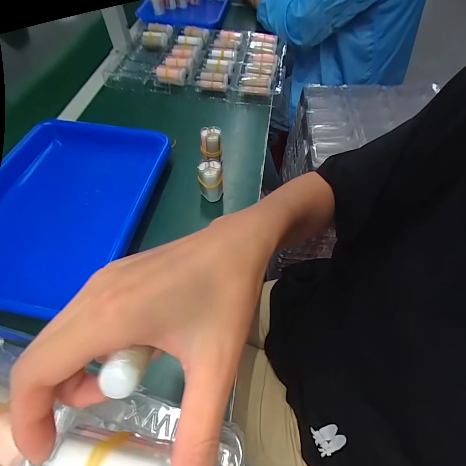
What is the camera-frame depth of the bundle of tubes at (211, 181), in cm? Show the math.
Edges: (210, 159), (211, 202)
Real size across the line of sight ~ 6.9 cm
Size in the image = sqrt((211 - 210)**2 + (202 - 159)**2) = 43 px
Focal length ~ 260 px
Depth = focal length * real size / size in the image = 260 * 6.9 / 43 = 41.7 cm
